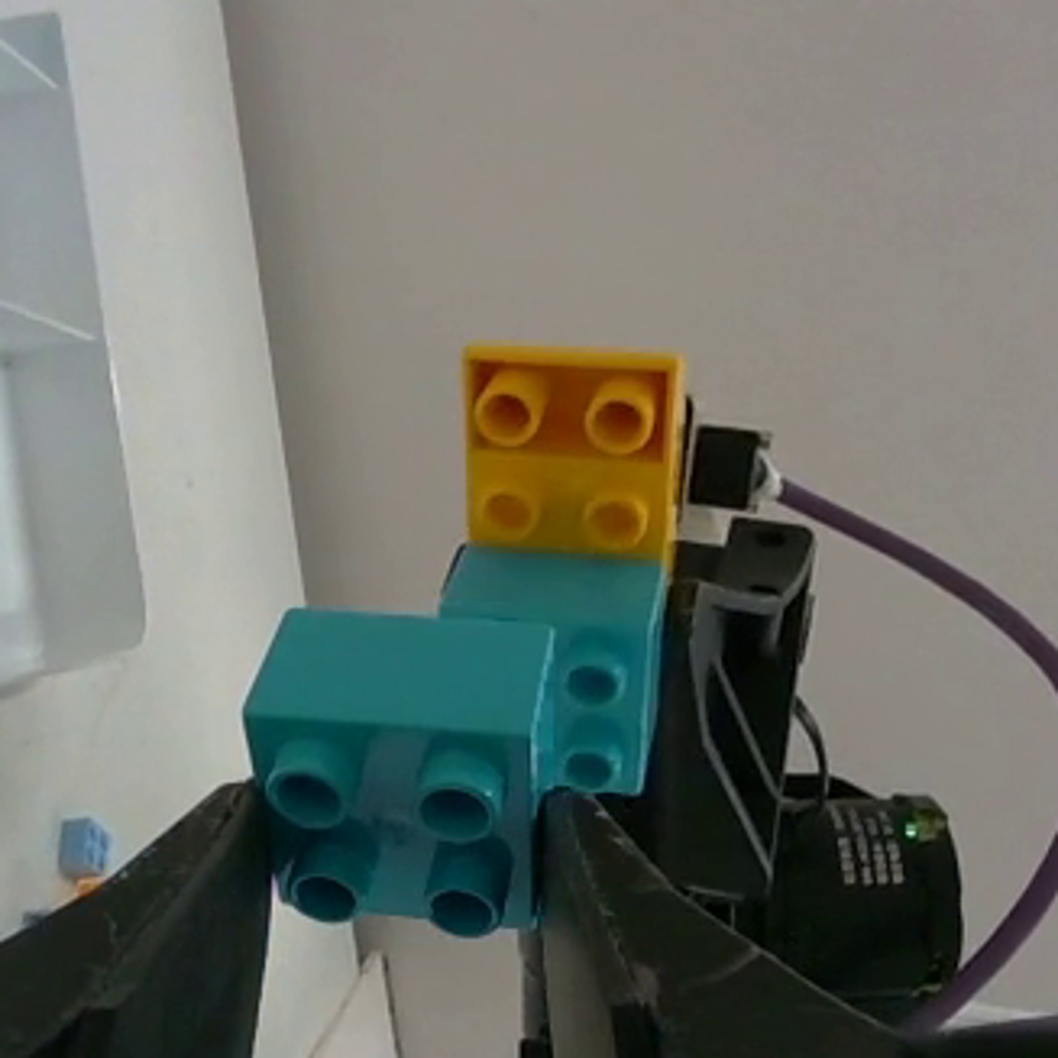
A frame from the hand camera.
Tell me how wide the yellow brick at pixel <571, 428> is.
3.1 cm.
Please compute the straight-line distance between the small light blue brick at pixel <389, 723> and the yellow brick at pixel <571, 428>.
7.1 cm.
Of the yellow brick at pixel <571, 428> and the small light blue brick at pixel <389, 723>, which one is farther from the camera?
The yellow brick.
